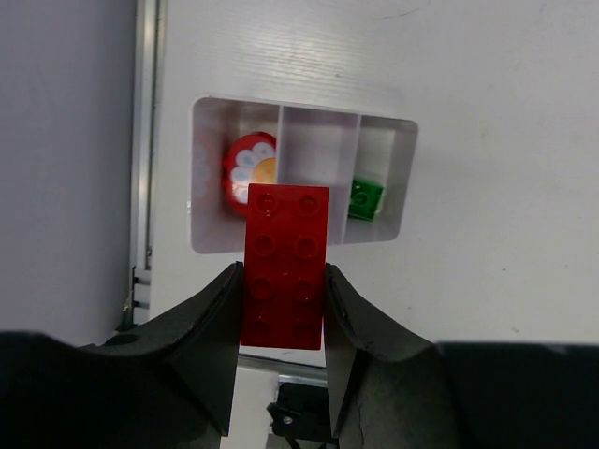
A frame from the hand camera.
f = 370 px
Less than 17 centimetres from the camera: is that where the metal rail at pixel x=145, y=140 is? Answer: no
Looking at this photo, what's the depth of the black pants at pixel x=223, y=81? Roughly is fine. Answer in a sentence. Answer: I don't see any black pants in this image.
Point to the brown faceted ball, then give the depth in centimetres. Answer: I can't see the brown faceted ball here.
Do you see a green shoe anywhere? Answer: no
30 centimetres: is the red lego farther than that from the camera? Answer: no
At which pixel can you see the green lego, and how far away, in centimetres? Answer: x=366, y=200, 32 centimetres
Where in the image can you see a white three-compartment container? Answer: x=399, y=201
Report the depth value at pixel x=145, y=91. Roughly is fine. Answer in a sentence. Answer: Relative to the camera, pixel x=145, y=91 sits at a depth of 34 centimetres.
